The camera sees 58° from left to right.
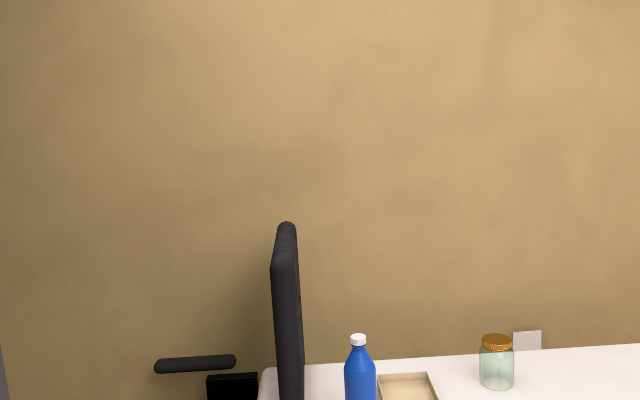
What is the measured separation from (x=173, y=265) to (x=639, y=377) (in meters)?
1.427

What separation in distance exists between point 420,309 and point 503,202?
1.507 feet

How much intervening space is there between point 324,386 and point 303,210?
22.84 inches

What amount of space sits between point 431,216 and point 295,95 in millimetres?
602

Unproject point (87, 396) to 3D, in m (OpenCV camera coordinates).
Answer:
(-0.813, 0.687, 2.022)

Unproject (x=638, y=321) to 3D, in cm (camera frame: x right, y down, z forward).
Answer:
(111.4, 42.5, 202.4)

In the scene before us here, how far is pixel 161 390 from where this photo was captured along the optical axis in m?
2.026

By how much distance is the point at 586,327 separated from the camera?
202.3cm

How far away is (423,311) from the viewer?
6.549 ft

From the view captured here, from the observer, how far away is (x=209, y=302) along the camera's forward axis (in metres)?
1.970

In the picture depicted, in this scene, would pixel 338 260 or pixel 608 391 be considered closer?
pixel 608 391

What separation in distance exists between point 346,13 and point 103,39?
76.0 cm

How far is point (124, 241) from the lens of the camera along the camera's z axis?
192.2 centimetres

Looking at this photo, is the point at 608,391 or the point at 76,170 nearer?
the point at 608,391

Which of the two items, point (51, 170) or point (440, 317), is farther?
point (440, 317)

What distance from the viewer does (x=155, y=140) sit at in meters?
1.862

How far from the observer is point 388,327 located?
2.004 meters

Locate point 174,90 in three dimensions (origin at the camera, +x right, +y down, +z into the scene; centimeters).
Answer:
(-46.1, -34.7, 183.4)

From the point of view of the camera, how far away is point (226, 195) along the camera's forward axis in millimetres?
1902

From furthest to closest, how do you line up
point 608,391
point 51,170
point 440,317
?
1. point 440,317
2. point 51,170
3. point 608,391

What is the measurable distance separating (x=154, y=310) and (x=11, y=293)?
18.83 inches

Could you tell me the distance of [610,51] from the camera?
1847 mm

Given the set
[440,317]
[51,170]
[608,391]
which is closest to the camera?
[608,391]
